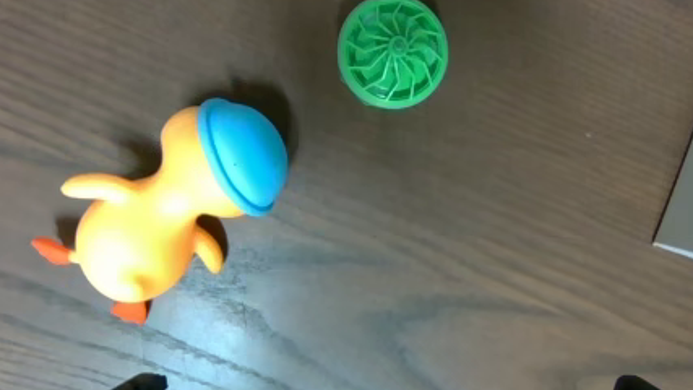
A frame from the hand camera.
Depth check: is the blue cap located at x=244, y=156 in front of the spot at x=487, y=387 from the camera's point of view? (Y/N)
Y
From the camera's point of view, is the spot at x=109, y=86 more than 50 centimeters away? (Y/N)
N
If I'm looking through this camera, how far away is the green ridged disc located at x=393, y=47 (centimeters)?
24.1 centimeters
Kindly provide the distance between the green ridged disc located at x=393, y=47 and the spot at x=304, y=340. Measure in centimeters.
15.4 centimeters
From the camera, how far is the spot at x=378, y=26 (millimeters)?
240 millimeters
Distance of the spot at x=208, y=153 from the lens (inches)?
8.5 inches
